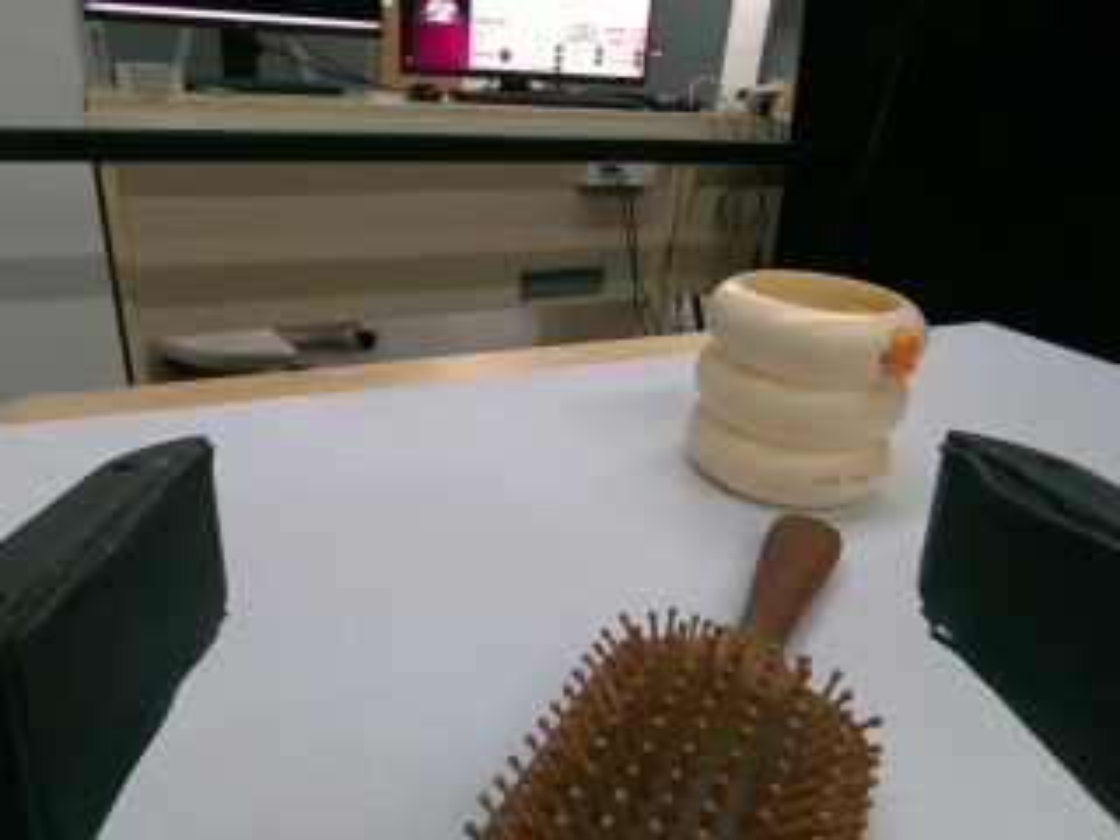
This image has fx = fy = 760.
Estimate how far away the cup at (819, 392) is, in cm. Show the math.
Physical size ≈ 9.6 cm
Opposite edges: (697, 375), (905, 405)
Apparent size = sqrt((905 - 697)^2 + (405 - 375)^2) = 210 px
Depth = focal length * physical size / apparent size = 760 * 9.6 / 210 = 34.7 cm
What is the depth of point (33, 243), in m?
1.241
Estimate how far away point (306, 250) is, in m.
1.464
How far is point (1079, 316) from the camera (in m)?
1.045
